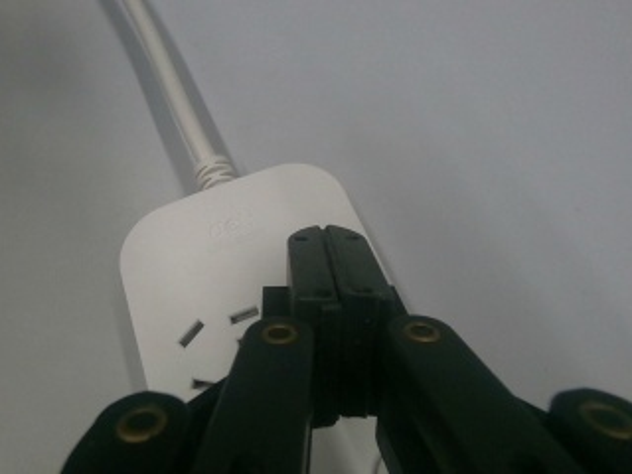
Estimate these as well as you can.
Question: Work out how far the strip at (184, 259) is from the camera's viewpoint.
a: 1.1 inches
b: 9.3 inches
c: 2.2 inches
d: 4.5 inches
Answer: d

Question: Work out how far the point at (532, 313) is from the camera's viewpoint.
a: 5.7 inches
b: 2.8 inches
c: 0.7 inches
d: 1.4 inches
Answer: a

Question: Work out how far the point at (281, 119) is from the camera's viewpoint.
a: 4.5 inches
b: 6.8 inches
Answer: b

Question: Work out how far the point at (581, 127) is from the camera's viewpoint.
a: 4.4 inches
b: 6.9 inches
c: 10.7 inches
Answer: b

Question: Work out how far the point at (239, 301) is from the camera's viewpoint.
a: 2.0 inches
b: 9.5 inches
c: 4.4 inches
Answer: c

